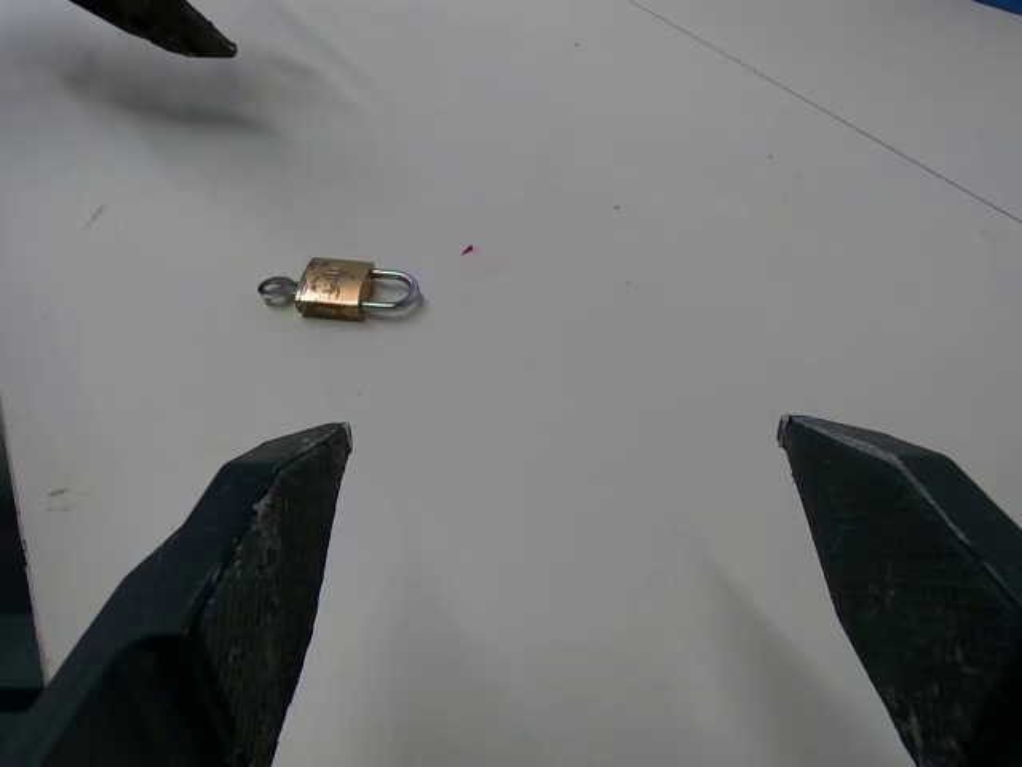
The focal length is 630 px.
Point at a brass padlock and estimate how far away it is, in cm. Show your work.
Position in the image: (336, 288)
Endpoints: (261, 283), (420, 295)
Size in the image = √((420 − 261)² + (295 − 283)²) = 159 px
Physical size ≈ 5.8 cm
Distance = focal length × physical size ÷ size in the image = 630 × 5.8 ÷ 159 = 23.0 cm
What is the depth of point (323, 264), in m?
0.226
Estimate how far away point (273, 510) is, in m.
0.071
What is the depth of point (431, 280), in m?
0.233
